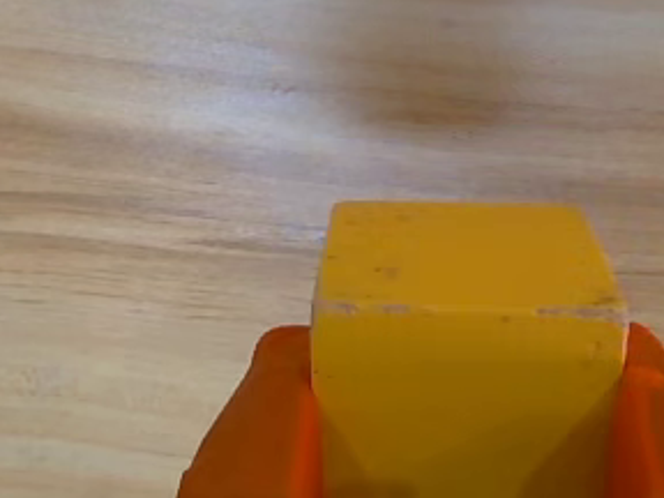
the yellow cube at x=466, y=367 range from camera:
4.8 inches.
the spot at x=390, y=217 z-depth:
5.6 inches.
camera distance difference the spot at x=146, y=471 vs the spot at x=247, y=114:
1.8 inches.
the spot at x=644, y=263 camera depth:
8.9 inches.
